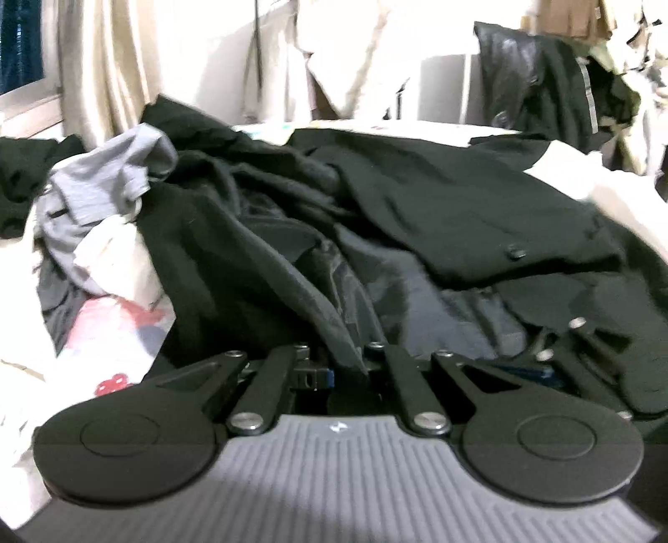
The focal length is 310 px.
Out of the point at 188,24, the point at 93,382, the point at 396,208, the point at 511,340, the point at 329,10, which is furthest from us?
the point at 188,24

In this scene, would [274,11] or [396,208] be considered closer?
[396,208]

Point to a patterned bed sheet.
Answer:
(121, 329)

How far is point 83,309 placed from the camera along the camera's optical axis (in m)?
0.241

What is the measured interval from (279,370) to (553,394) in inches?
2.96

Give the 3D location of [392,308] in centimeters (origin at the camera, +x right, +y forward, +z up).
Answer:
(4.5, 26.1, -3.9)

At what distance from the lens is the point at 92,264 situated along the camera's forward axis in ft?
0.774

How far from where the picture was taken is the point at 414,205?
0.347m

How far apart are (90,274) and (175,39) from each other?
1.500 meters

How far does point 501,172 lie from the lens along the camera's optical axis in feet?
1.312

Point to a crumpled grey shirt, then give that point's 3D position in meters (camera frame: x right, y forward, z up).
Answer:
(99, 183), at (-0.252, 0.247, 0.082)

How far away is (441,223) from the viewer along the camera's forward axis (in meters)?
0.332

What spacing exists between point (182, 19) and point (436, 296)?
165.5 centimetres

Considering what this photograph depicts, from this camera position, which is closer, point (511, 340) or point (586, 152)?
point (511, 340)

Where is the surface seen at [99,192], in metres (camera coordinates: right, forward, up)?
(-0.253, 0.249, 0.073)

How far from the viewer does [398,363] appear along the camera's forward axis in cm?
8.9

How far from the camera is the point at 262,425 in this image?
0.058 m

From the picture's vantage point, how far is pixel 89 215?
0.784ft

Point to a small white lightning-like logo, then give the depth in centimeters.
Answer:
[335,427], 5.9 centimeters

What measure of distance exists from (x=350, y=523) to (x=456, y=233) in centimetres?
32.2
